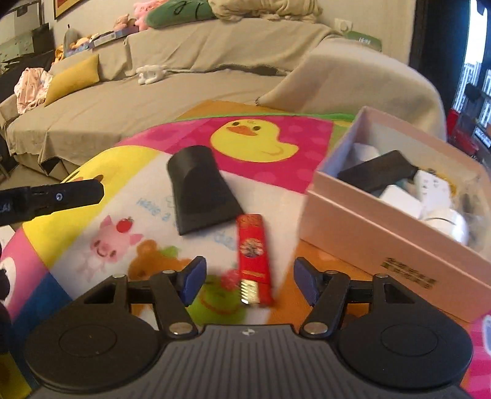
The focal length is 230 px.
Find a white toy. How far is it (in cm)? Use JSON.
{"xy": [150, 73], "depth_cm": 79.7}
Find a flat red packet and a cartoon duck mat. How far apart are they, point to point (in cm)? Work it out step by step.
Flat red packet: pixel (254, 258), depth: about 16.0 cm
Cartoon duck mat: pixel (252, 137), depth: about 30.1 cm
Offset in the image plane: about 13.1 cm
Depth offset = 30.1 - 16.0 = 14.1 cm
Total distance = sqrt(offset in the image plane^2 + depth offset^2) = sqrt(13.1^2 + 14.1^2) = 19.2 cm
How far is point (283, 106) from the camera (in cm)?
38.8
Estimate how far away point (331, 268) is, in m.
0.163
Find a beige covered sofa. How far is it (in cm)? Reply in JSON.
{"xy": [190, 92], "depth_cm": 66.6}
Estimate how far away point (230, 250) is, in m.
0.175
